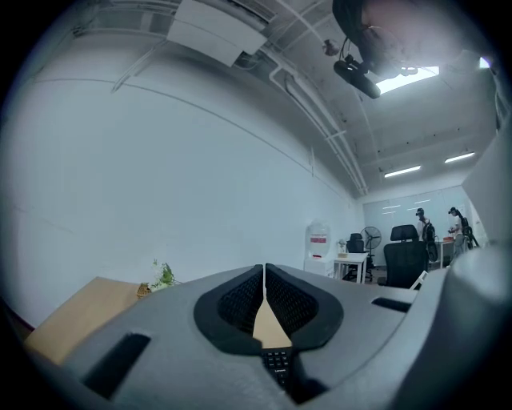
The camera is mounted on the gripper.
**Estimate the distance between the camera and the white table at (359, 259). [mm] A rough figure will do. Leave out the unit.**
1423

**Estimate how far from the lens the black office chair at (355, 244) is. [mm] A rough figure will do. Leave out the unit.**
2414

